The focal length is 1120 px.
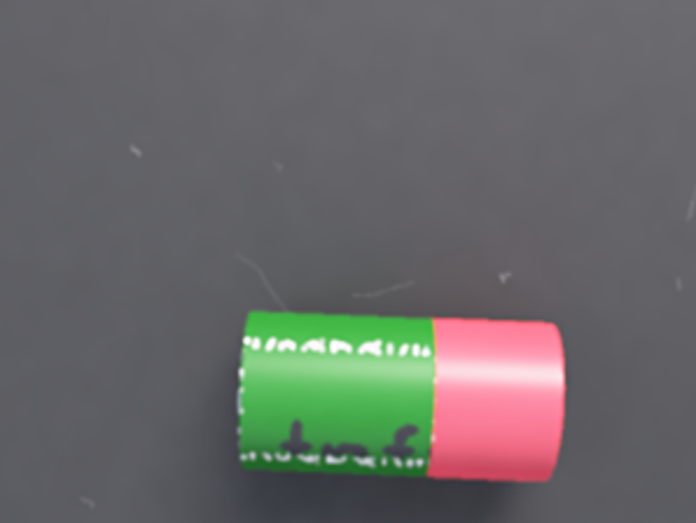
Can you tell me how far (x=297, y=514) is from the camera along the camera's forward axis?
0.20m

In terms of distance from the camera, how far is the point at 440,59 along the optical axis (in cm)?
19.5

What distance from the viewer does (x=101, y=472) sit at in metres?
0.20

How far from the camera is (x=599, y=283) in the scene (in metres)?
0.20

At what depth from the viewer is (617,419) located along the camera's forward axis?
19.8cm

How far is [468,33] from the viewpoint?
0.20 m

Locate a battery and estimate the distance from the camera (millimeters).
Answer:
(400, 395), 172 millimeters
